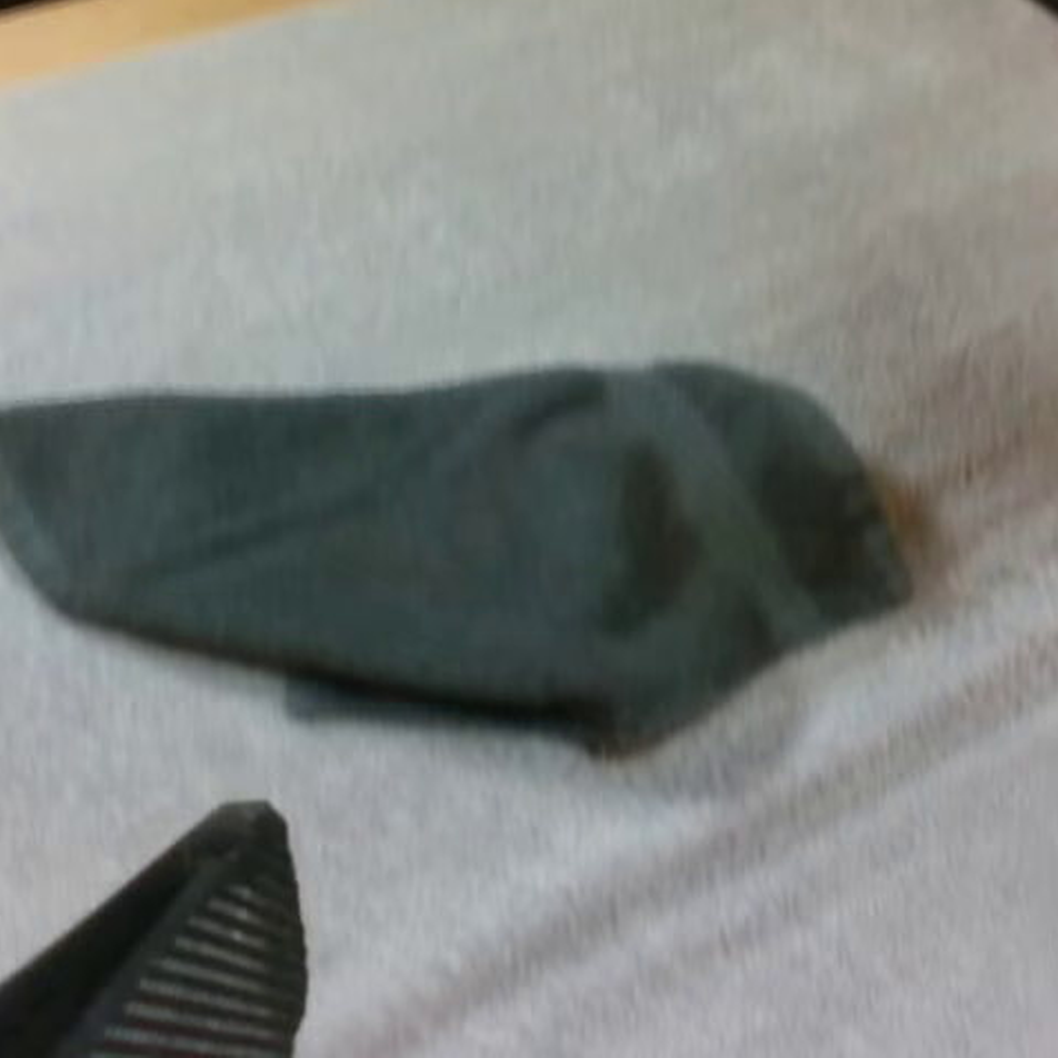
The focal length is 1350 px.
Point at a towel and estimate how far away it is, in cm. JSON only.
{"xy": [450, 536], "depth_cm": 46.7}
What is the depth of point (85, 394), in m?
0.509
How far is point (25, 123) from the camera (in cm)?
59.5
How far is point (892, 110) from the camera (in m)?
0.688
